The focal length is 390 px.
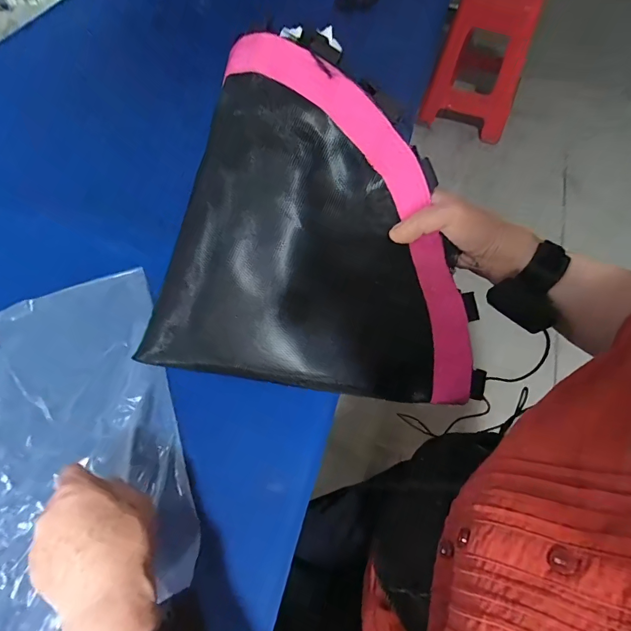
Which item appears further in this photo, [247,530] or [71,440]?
[71,440]

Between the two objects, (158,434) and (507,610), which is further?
(158,434)

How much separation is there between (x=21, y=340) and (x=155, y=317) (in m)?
0.222

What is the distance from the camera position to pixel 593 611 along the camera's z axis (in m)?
0.179

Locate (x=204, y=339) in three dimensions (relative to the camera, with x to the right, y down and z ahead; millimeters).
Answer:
(-117, 26, 401)

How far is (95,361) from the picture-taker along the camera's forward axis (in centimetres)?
47.4

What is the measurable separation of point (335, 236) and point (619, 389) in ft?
0.855

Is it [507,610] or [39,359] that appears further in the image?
[39,359]

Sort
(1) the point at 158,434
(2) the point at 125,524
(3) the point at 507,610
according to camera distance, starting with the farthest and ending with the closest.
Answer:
(1) the point at 158,434 → (2) the point at 125,524 → (3) the point at 507,610

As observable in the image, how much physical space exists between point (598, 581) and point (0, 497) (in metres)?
0.512

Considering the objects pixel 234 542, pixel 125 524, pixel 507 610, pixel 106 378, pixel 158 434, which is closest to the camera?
pixel 507 610

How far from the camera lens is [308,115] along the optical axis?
0.366 metres

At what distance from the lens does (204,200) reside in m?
0.407

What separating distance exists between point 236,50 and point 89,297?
35.4 cm

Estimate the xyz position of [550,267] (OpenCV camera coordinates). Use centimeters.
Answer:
(24.8, -5.0, 41.7)

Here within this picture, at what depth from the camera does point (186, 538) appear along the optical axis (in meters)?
0.356

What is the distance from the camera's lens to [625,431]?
0.741ft

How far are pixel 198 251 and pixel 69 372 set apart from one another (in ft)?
0.770

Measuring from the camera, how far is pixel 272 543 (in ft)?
1.228

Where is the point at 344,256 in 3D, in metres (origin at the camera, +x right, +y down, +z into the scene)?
(0.029, -0.061, 0.403)

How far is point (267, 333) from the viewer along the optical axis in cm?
40.1

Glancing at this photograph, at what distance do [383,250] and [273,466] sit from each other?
0.258 meters

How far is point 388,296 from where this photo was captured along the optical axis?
413mm
